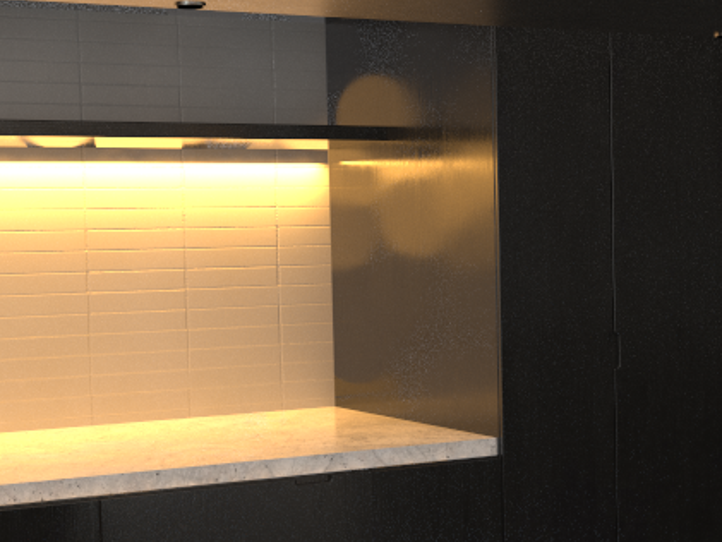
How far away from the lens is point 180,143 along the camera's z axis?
444cm

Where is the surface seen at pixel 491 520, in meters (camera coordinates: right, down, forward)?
(0.34, 0.66, 3.97)

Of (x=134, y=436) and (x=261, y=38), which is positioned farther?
(x=261, y=38)

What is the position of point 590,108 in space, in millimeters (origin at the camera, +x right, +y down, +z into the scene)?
(620, -436, 4107)

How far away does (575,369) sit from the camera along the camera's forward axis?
409 centimetres

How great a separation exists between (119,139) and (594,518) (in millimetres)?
1674

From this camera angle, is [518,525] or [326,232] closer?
[518,525]

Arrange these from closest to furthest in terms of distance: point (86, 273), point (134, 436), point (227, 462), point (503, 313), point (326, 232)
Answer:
point (227, 462) → point (503, 313) → point (134, 436) → point (86, 273) → point (326, 232)

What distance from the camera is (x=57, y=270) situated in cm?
448

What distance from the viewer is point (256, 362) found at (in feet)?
15.6

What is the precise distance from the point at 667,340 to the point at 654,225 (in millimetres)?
324

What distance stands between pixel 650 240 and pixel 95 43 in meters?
1.72

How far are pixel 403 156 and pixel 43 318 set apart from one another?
1151 millimetres

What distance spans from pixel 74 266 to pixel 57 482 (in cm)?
115

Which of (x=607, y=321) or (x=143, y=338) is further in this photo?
(x=143, y=338)

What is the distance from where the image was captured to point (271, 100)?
479cm

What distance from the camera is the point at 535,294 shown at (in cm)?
403

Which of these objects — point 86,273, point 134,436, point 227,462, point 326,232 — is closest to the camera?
point 227,462

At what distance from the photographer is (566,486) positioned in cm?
408

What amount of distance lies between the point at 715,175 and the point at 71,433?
6.49 ft

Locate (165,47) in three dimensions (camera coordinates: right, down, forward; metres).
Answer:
(-0.59, -0.67, 4.63)

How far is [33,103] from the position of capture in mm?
4453

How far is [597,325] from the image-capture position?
4123mm
